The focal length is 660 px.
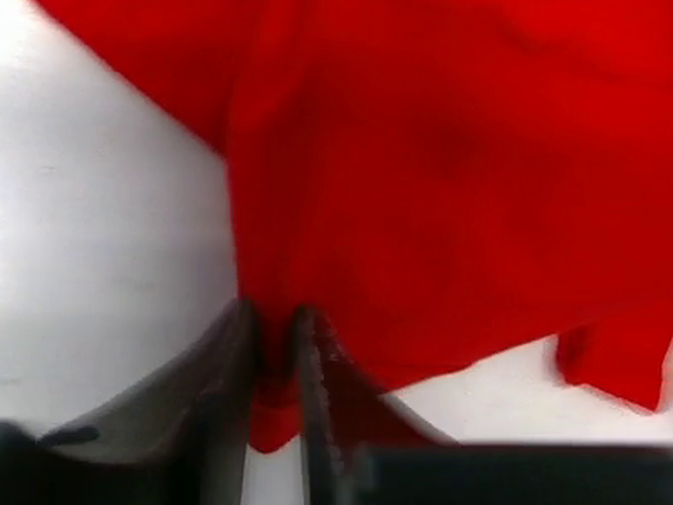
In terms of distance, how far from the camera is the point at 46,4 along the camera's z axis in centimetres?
12.7

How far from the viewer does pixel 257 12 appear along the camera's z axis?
0.138 m

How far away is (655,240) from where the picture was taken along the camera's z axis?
15.8 centimetres

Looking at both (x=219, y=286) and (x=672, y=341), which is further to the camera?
(x=672, y=341)

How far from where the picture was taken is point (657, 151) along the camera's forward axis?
0.494ft

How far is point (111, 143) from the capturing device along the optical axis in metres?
0.140

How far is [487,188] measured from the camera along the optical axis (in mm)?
152

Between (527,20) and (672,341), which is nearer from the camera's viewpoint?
(527,20)

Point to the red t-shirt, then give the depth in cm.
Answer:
[522, 83], 14.6 cm

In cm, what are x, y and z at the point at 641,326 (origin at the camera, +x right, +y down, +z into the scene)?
(9.2, 2.2, 20.3)

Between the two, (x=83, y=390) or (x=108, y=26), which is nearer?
(x=108, y=26)

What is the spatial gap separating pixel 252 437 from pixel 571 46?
0.116m

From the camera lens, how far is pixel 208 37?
0.136 meters

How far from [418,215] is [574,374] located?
8.6 centimetres

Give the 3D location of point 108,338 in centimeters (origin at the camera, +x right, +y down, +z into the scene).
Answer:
(-5.3, 2.0, 15.1)

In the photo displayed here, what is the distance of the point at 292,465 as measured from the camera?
181 millimetres

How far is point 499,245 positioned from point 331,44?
60 millimetres

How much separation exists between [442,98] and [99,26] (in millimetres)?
74
